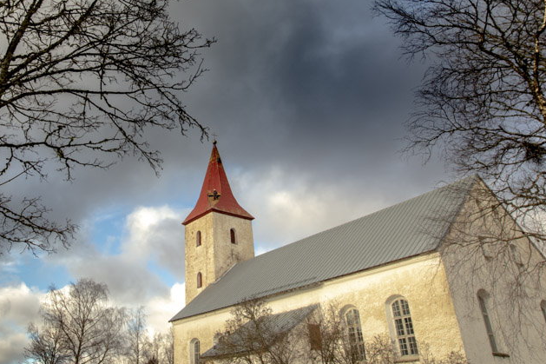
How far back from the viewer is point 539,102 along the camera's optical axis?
10.9 meters

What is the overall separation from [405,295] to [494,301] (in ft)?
12.3

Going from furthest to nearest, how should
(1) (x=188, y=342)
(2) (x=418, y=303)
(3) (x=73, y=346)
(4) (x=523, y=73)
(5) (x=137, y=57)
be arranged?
(3) (x=73, y=346) > (1) (x=188, y=342) > (2) (x=418, y=303) > (4) (x=523, y=73) > (5) (x=137, y=57)

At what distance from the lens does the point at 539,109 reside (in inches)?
435

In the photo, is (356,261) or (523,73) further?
(356,261)

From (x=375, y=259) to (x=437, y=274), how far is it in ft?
11.0

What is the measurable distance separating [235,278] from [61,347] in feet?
59.1

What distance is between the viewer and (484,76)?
1132 cm

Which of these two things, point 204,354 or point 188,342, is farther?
point 188,342

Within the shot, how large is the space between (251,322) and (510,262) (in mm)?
13230

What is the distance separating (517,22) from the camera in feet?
35.8

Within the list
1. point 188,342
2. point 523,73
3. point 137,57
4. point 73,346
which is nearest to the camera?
point 137,57

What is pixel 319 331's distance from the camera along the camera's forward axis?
2404 centimetres

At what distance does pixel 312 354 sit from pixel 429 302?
19.6 feet

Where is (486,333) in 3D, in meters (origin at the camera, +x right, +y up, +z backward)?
(8.42, -6.05, -22.59)

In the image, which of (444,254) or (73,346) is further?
(73,346)

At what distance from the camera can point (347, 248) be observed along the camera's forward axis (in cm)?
2788

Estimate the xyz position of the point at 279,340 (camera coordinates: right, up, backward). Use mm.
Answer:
(-17, -6009, -19488)

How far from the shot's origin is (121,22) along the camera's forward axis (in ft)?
17.2

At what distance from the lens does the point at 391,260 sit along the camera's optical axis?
23760mm

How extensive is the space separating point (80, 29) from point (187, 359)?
3177 centimetres

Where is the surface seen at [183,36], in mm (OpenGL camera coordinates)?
(-1113, 1778, -5569)

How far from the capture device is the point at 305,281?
27.4 m
